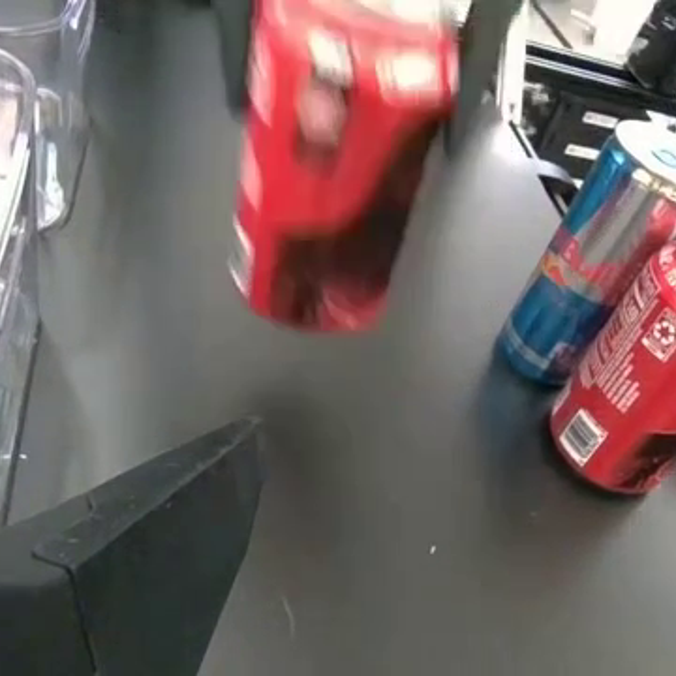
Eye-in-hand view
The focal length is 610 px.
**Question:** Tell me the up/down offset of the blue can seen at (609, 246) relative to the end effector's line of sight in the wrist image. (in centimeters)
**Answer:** I'd say 0.3 centimeters up.

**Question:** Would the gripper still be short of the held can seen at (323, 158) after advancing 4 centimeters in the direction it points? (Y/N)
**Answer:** Y

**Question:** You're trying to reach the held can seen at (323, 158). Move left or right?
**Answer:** I'm going with left.

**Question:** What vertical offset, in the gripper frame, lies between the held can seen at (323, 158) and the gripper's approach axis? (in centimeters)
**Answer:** Should be 4.5 centimeters up.

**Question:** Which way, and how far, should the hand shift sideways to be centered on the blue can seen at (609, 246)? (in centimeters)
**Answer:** 7.2 centimeters right, roughly.

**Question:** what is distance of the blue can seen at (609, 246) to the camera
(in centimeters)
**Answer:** Roughly 27.5 centimeters from the viewpoint.

